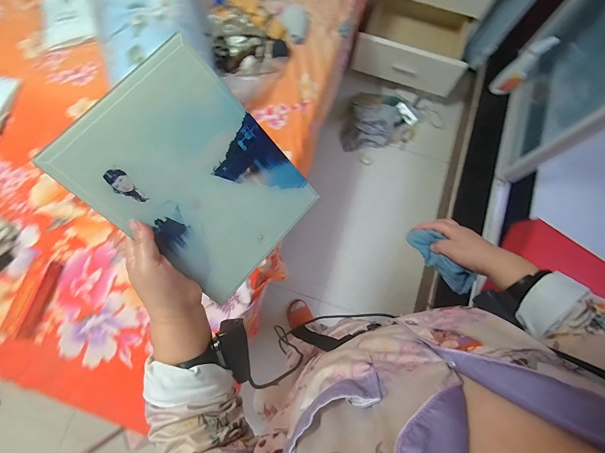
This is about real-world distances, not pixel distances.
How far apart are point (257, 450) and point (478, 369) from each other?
193 millimetres

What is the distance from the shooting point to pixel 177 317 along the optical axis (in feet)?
1.049

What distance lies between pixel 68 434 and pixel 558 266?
6.948ft

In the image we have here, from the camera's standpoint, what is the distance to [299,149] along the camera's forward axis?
963 mm

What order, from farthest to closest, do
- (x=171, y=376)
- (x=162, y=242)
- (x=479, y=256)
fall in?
(x=479, y=256) > (x=162, y=242) > (x=171, y=376)

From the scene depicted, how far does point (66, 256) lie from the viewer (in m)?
0.822

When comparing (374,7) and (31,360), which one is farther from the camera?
(374,7)

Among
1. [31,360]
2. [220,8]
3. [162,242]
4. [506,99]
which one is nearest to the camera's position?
[162,242]

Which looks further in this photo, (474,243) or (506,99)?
(506,99)

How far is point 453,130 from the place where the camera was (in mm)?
1516

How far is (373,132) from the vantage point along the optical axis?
145.4 centimetres

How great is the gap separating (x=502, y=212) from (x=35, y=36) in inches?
70.06

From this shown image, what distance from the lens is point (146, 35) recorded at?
769 millimetres

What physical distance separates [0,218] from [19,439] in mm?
1017

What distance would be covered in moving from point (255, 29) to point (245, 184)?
0.801 metres

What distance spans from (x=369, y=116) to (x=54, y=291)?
133.9 centimetres

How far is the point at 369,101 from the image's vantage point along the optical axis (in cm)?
152.1

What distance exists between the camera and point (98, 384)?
2.429 ft

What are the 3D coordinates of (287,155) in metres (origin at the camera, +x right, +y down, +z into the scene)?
(-0.046, -0.218, 0.952)

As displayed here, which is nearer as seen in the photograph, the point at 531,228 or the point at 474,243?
the point at 474,243

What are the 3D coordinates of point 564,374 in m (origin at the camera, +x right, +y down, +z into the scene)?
(0.181, 0.103, 0.213)

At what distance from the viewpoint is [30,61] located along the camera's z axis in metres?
0.976

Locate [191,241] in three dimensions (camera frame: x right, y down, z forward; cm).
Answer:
(-13.1, 1.8, 35.9)
